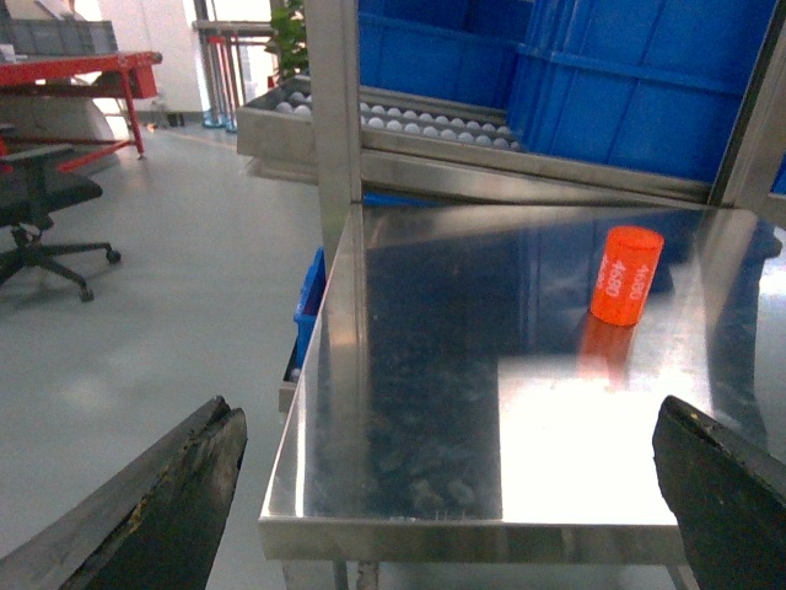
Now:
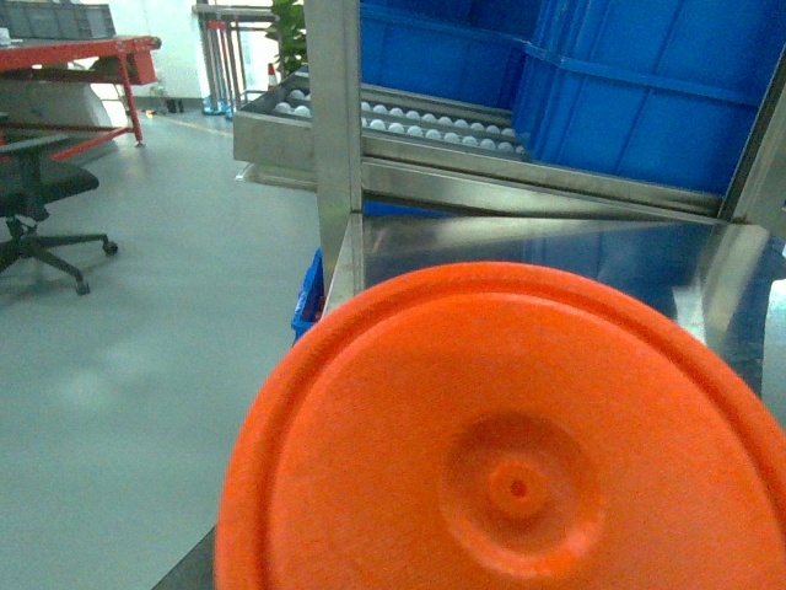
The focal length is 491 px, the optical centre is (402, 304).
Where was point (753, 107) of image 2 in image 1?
[737, 96]
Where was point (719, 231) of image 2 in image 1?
[709, 216]
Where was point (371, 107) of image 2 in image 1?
[369, 107]
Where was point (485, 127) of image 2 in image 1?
[481, 125]
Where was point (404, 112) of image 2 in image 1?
[402, 112]
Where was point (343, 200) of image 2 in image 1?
[343, 191]
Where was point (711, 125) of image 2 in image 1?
[698, 115]
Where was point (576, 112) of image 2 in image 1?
[568, 104]
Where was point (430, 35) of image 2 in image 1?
[426, 37]
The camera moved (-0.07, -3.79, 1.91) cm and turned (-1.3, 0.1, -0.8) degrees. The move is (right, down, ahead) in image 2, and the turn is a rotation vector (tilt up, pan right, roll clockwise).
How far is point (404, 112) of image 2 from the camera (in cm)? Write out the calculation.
In image 1: (402, 112)
Lens distortion: small
Without the rotation = (402, 112) rotated by (1.3, -0.1, 0.8) degrees = (404, 99)
Disparity in y = 99 − 112 = -13 px
Pixels from centre = 99 − 304 = -205 px
Depth = (focal length × move down − pixels from centre × move ahead) / disparity = (491 × (-3.79) − (-205) × 1.91) / (-13) = (-1860.89 − (-391.55)) / (-13) = -1469.34 / (-13) = 113.0 cm
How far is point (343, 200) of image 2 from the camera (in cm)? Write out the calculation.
In image 1: (343, 191)
Lens distortion: small
Without the rotation = (343, 191) rotated by (1.3, -0.1, 0.8) degrees = (343, 178)
Disparity in y = 178 − 200 = -22 px
Pixels from centre = 178 − 304 = -126 px
Depth = (focal length × move down − pixels from centre × move ahead) / disparity = (491 × (-3.79) − (-126) × 1.91) / (-22) = (-1860.89 − (-240.66)) / (-22) = -1620.23 / (-22) = 73.6 cm
